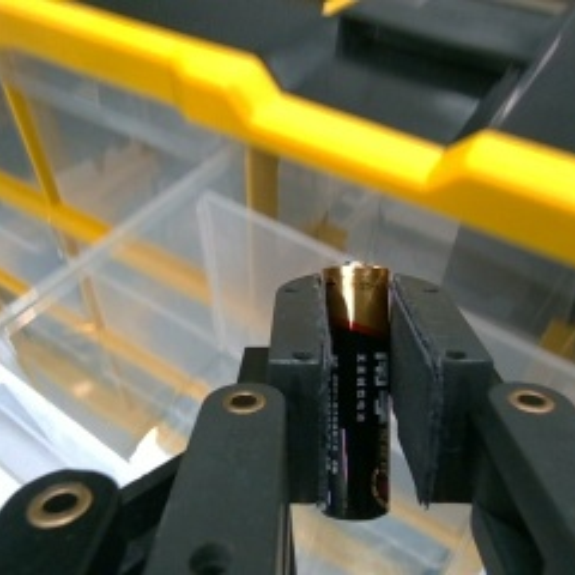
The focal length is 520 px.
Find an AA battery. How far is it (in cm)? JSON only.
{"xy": [358, 413], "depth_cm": 9.9}
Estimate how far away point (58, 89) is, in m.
0.185
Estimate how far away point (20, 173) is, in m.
0.257
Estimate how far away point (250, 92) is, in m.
0.144
